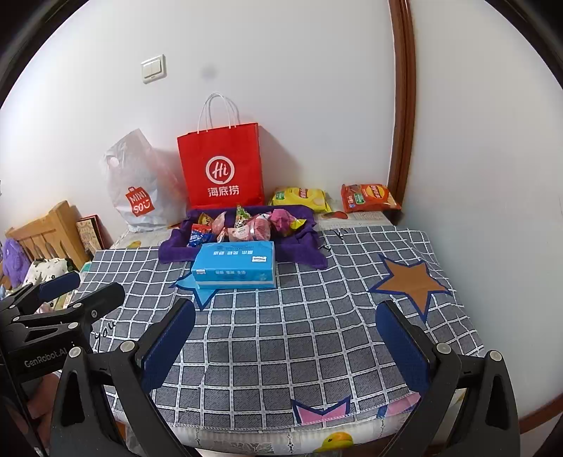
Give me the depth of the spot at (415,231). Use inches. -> Maybe 21.6 in.
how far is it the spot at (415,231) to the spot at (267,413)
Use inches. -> Around 22.7 in.
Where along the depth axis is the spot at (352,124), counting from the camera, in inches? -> 23.7 in or so.
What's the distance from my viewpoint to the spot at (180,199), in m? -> About 0.617 m.
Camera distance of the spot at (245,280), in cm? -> 38.9 cm from the camera.
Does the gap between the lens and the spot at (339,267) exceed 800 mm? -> No
